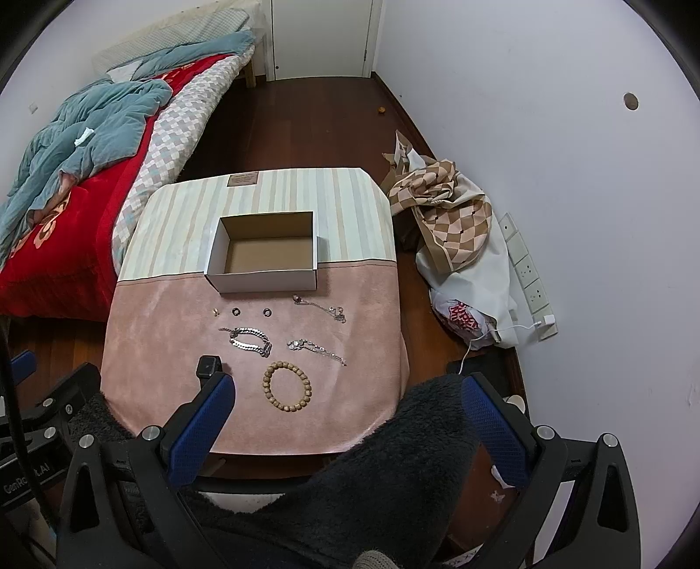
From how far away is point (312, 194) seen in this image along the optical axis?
0.562 meters

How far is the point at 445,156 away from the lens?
1149 millimetres

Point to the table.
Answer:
(158,332)

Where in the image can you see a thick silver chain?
(249,339)

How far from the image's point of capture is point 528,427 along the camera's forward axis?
0.066 m

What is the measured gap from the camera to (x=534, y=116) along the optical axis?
0.537 m

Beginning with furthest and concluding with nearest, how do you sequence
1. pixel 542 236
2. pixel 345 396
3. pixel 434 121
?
pixel 434 121 > pixel 542 236 > pixel 345 396

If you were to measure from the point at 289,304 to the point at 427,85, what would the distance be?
4.767ft

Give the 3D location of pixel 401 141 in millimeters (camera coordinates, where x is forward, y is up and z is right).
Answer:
(998, 665, 226)

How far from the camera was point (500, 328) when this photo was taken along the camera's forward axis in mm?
723

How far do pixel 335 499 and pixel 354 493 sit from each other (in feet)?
0.088

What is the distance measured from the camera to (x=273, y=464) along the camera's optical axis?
27.62 inches

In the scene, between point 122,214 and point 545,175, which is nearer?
point 122,214

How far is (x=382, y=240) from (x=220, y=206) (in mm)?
365

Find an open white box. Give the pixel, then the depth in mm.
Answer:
(262, 251), 490 mm

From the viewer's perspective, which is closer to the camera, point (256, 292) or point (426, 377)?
point (256, 292)

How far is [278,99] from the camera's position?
1583 mm

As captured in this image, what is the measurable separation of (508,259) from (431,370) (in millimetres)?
471

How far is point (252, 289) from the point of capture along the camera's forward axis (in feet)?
1.469

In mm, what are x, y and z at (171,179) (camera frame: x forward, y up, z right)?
(614, 347, -522)

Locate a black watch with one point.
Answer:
(207, 366)

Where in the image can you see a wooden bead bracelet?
(287, 385)
